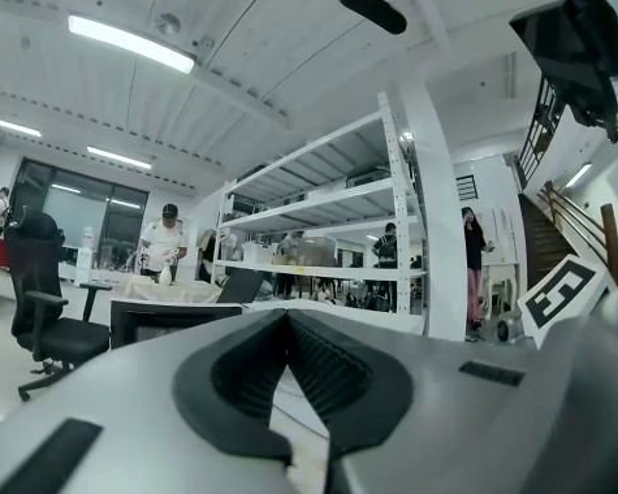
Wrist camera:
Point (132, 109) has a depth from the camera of 161 centimetres.
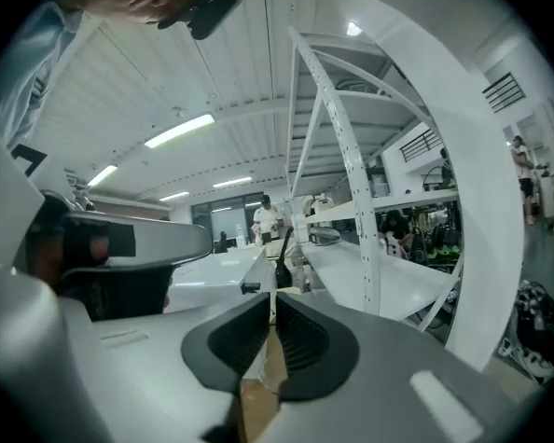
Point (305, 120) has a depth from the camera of 104 centimetres.
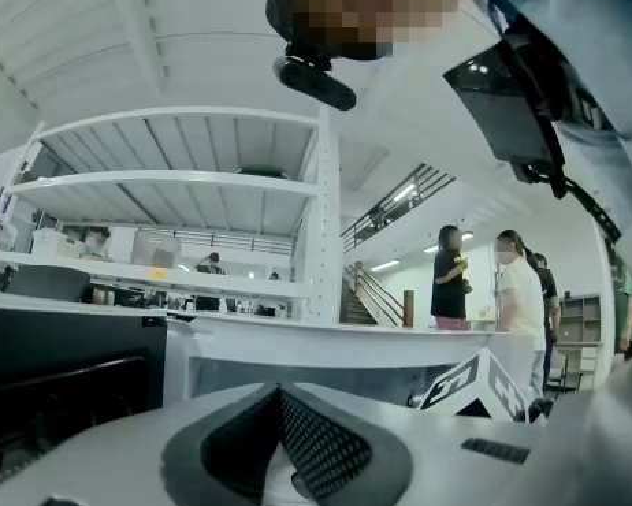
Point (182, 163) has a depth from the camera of 118 centimetres.
